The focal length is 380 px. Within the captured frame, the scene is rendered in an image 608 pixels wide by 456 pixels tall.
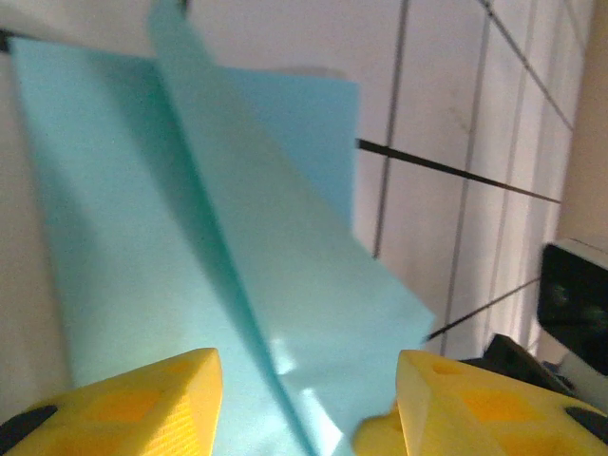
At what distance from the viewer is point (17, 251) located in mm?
69

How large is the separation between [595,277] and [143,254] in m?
0.153

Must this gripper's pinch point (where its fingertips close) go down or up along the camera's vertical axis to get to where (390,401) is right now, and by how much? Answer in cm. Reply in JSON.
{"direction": "down", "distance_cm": 3.4}

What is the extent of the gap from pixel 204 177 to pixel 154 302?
1.32 inches

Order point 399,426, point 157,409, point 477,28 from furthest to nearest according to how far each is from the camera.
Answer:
point 477,28 → point 399,426 → point 157,409

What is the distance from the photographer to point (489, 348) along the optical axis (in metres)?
0.190

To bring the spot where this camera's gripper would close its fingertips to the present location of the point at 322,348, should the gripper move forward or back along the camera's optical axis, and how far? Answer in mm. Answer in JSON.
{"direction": "forward", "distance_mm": 48}

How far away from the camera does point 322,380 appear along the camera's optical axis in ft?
0.462

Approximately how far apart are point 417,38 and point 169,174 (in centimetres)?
13.5

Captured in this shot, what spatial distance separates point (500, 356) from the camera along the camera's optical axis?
0.182m

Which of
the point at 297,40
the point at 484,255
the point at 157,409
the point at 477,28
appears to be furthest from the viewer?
the point at 484,255

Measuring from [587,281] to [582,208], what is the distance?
521mm

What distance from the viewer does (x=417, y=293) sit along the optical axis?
0.205m

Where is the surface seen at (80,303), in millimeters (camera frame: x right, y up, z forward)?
(-47, -15, 79)

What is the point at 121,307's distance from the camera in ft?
0.280

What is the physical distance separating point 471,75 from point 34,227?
9.07 inches

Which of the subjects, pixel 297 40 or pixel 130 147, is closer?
pixel 130 147

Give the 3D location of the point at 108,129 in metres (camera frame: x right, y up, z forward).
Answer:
(-0.041, 0.021, 0.078)

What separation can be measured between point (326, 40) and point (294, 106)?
27 millimetres

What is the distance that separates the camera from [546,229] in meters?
0.475

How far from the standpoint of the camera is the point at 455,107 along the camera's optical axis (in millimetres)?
209

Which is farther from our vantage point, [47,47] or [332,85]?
[332,85]

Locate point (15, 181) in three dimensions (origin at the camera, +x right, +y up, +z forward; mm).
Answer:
(-52, 9, 68)

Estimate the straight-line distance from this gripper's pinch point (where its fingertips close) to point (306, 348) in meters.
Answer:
0.042

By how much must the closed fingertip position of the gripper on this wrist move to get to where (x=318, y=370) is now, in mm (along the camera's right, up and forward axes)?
(5, -18, 46)

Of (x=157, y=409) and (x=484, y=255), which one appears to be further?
(x=484, y=255)

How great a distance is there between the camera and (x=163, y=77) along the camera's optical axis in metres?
0.085
